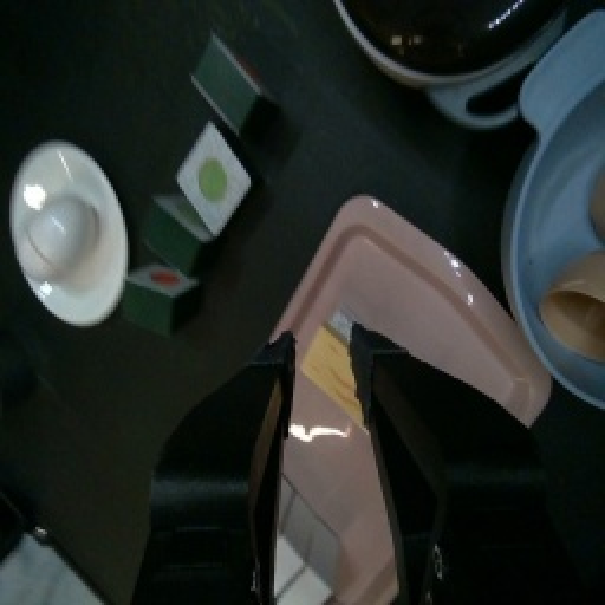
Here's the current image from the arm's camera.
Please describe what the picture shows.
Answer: The picture shows a dark gripper over a pink tray holding a yellow block, with a white oval dish, several dark green and white blocks, a lidded pot and a blue pan containing tan objects arranged nearby on a dark surface.
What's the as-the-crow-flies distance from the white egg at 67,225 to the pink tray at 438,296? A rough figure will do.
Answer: About 25cm
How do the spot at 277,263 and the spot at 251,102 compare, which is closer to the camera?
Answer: The spot at 251,102
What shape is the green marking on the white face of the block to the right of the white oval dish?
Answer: Circle
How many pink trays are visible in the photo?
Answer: One pink tray
